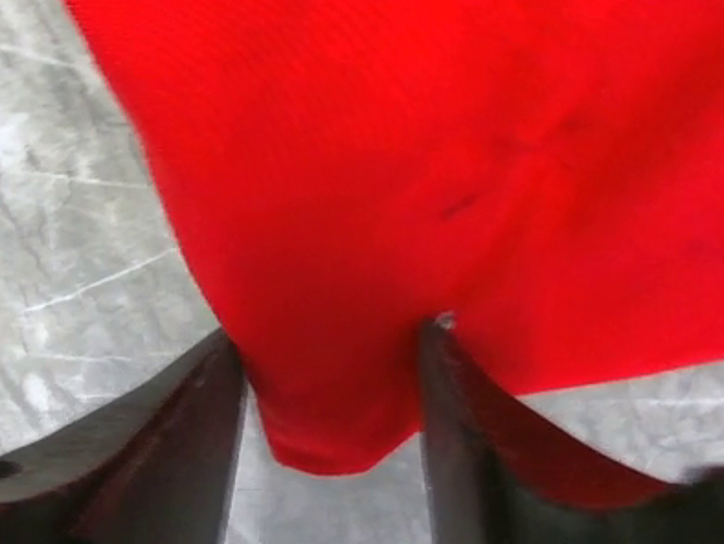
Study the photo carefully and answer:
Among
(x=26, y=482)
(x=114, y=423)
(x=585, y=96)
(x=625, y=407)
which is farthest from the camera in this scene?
(x=625, y=407)

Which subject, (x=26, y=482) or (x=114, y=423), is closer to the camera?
(x=26, y=482)

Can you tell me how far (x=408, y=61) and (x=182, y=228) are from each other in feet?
0.16

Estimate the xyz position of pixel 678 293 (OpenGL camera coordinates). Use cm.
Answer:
(5.9, -0.4, -13.5)

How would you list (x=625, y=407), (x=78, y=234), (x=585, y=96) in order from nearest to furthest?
1. (x=585, y=96)
2. (x=78, y=234)
3. (x=625, y=407)

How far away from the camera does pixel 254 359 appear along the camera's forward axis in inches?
5.44

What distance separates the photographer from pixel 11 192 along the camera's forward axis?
0.455 ft

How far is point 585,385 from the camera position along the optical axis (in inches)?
6.01

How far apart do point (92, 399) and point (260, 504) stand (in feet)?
0.15

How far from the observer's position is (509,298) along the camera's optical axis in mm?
137

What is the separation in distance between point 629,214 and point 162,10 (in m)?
0.09

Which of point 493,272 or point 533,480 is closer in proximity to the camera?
point 533,480

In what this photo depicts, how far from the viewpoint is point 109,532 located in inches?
2.63

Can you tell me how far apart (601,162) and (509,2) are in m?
0.03

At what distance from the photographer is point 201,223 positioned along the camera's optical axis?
4.82 inches

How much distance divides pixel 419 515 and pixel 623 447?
5.1cm

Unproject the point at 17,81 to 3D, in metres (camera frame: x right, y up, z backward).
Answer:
(-0.063, 0.035, -0.130)

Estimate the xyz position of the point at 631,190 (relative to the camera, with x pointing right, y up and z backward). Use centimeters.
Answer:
(4.7, 1.4, -12.6)

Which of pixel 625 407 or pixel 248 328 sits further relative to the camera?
pixel 625 407

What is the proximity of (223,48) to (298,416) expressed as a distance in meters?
0.07

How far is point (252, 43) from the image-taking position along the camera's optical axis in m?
0.11

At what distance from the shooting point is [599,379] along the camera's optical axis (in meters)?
0.15

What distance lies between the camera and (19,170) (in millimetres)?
137
